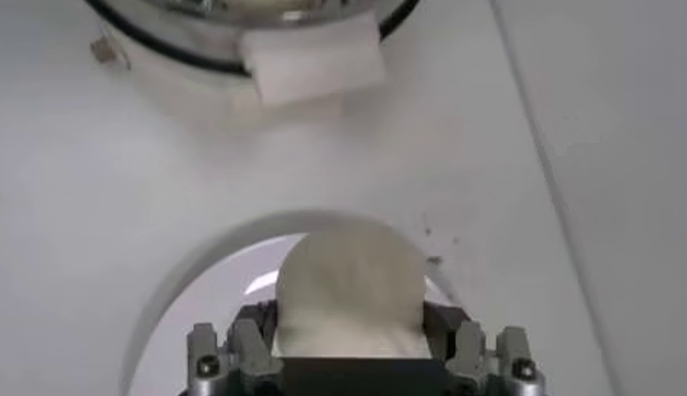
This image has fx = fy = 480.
How far off is pixel [34, 284] from whoever took this picture?
1. 405 mm
2. 607 mm
Answer:
1. 405 mm
How far off is pixel [660, 178] from whoever took this picture?
1. 397 mm
2. 244 mm
3. 150 mm
Answer:
1. 397 mm
How far off is pixel [309, 345] from whoever took this picture?
1. 452 mm
2. 217 mm
3. 942 mm
4. 104 mm
Answer:
2. 217 mm
How far off is pixel [392, 255] from whoever took this picture?
1. 778 mm
2. 423 mm
3. 230 mm
Answer:
3. 230 mm
How far off is pixel [360, 268] from whoever took this picture?
1. 412 mm
2. 226 mm
3. 68 mm
4. 125 mm
Answer:
2. 226 mm
How far off is pixel [674, 305] from whoever took this picture?
1. 404 mm
2. 3271 mm
3. 1629 mm
4. 812 mm
Answer:
1. 404 mm
Please tell me the depth of pixel [137, 220] as seen from the camera.
1. 433 mm
2. 1616 mm
3. 836 mm
4. 3122 mm
Answer:
1. 433 mm
